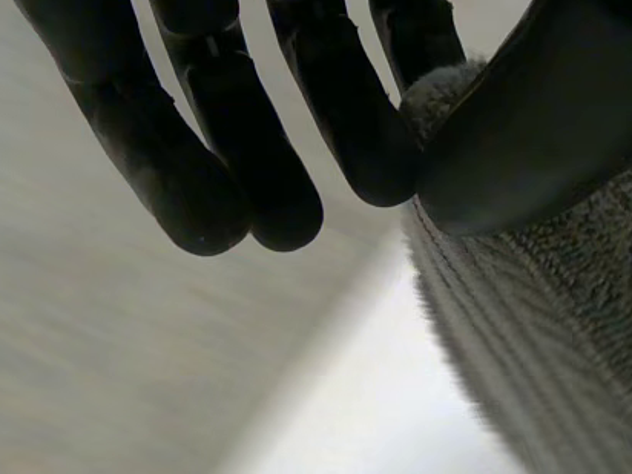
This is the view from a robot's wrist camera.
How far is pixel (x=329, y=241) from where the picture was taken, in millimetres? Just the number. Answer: 635
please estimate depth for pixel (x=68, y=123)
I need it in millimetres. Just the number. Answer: 542
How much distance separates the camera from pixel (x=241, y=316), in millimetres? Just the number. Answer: 597
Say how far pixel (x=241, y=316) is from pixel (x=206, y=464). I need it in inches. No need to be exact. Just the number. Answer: 6
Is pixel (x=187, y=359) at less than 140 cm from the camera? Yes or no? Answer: Yes.
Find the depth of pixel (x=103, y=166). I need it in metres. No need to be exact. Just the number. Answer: 0.55
